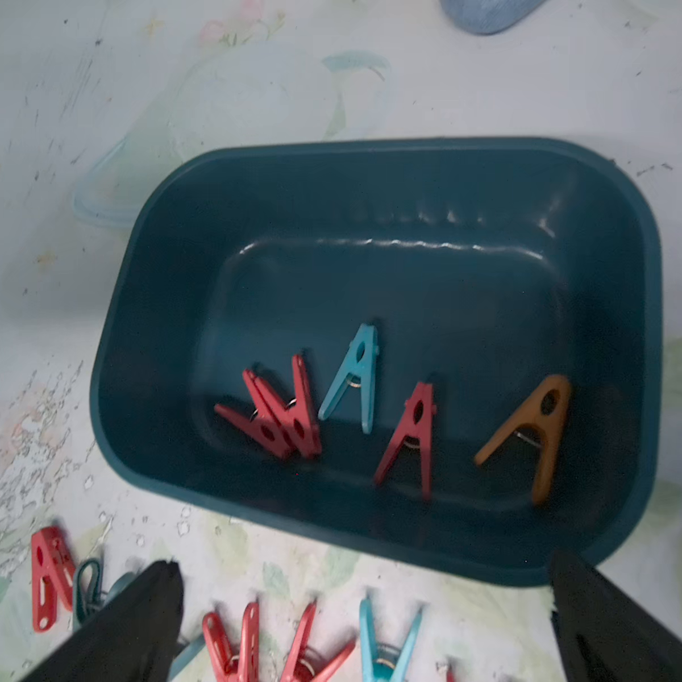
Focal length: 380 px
1. To carry something from the light blue clothespin seen at (358, 363) over to the red clothespin seen at (52, 562), which direction in the camera image does the arm travel, left or right?
Left.
2. After swapping the positions of the light blue clothespin seen at (358, 363) and the red clothespin seen at (52, 562) in an editor, which side of the red clothespin seen at (52, 562) is the light blue clothespin seen at (358, 363) on, left or right?
Left.
3. Scanning the photo bottom row first and moving up, which gets encountered earlier, the orange clothespin seen at (540, 413) or the red clothespin seen at (52, 562)?
The red clothespin.
